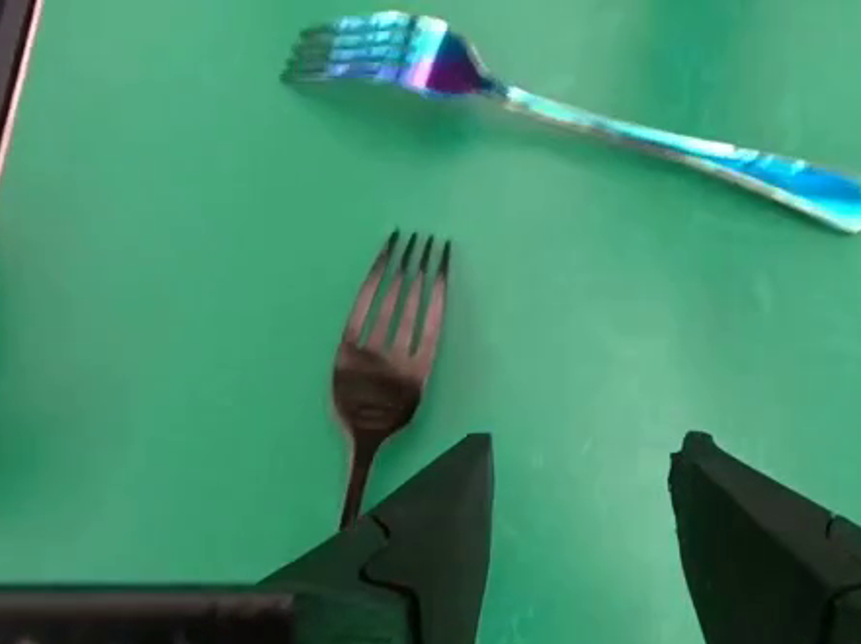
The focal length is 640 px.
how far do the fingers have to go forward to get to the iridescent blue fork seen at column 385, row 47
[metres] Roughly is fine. 0.13 m
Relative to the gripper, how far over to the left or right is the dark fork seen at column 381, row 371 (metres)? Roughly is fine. 0.05 m left
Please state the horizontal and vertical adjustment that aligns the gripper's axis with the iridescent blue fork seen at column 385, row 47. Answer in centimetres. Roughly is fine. 6 cm left and 8 cm up
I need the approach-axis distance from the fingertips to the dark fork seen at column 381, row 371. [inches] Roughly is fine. 3 in
